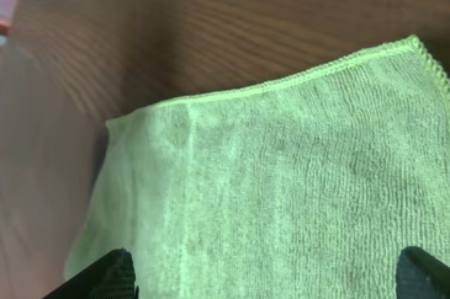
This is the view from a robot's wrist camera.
How much approach distance remains between the fingertips and the cloth near [276, 181]?
A) 4.8 cm
B) 10.4 cm
C) 49.0 cm
D) 22.6 cm
B
How far do the fingertips need to slide left or right to match up with the cloth near [276, 181]?
right: 0.8 cm
